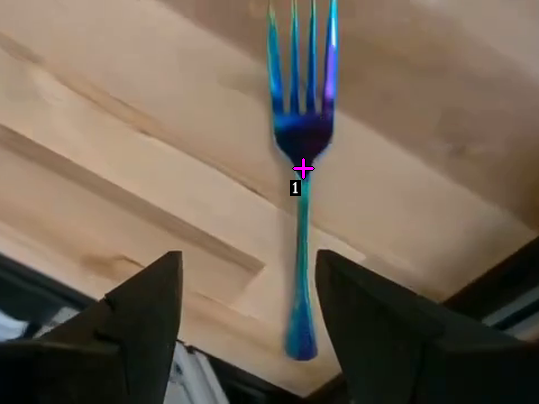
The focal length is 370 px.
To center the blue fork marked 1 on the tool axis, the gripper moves 2.8 cm right and 1.1 cm up.
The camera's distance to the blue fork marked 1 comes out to 16.7 cm.
